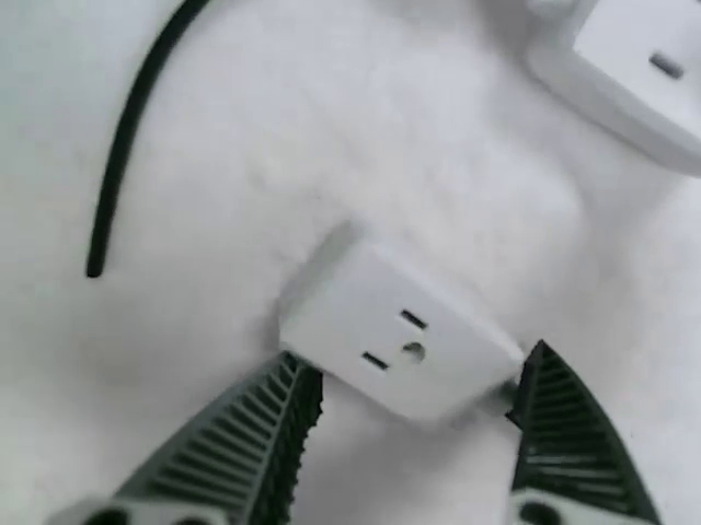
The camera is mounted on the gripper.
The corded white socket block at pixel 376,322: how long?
Estimated 50 mm.
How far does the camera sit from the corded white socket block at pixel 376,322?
Close to 105 mm.
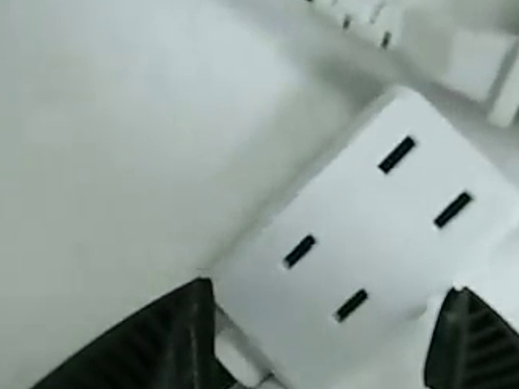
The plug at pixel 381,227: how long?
Estimated 59 mm.
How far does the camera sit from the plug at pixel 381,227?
Close to 127 mm.
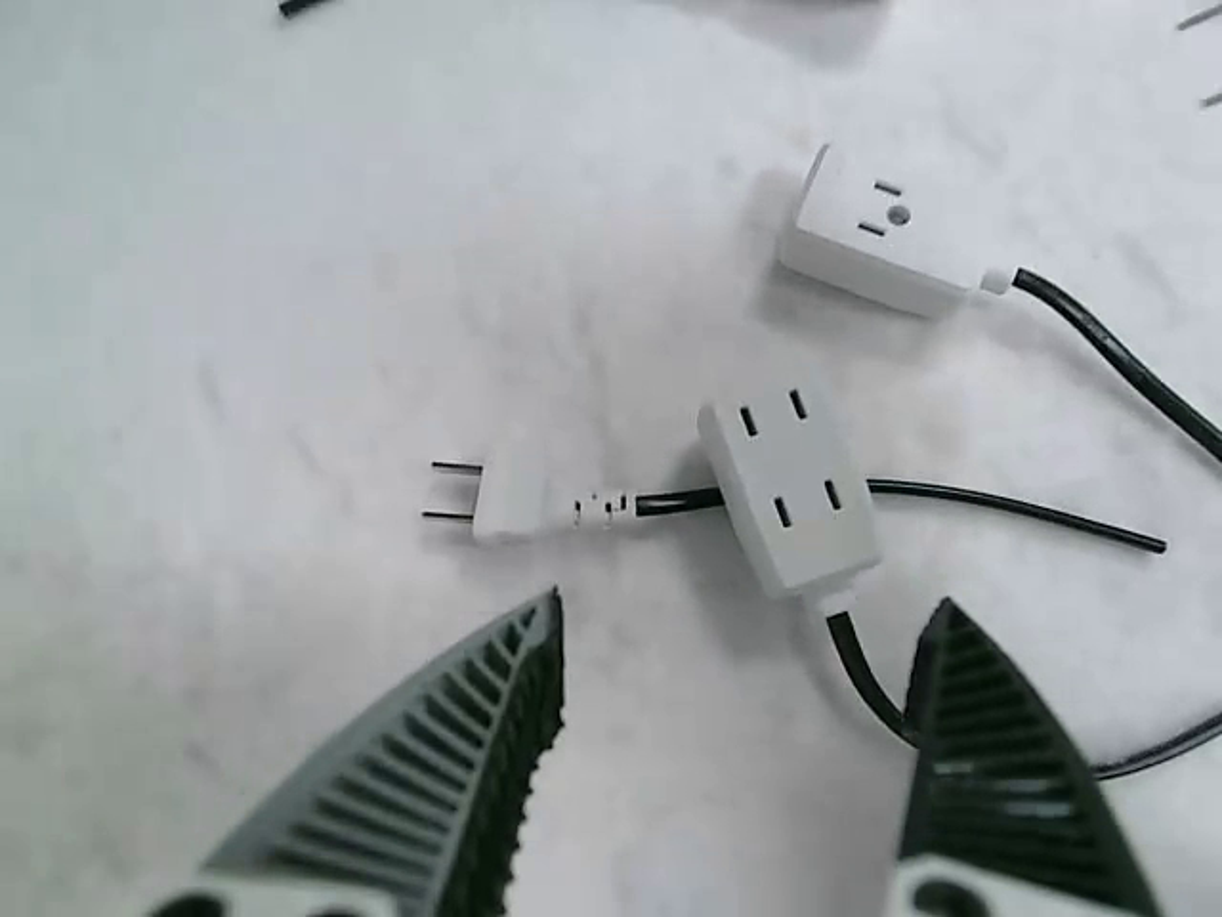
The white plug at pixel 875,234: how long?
Estimated 52 mm.
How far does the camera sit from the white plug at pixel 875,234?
Close to 204 mm.
